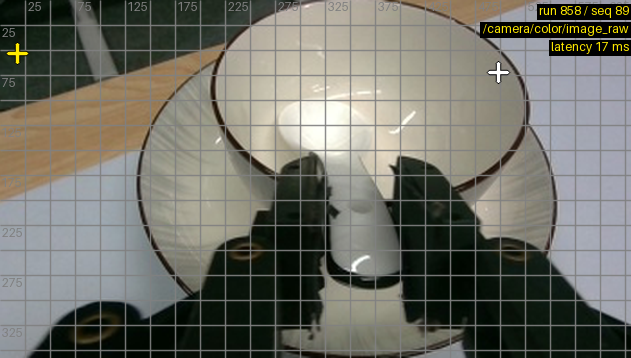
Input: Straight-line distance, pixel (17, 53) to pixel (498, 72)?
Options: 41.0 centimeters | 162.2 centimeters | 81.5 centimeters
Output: 162.2 centimeters
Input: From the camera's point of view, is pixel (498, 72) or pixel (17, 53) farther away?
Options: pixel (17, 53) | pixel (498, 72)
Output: pixel (17, 53)
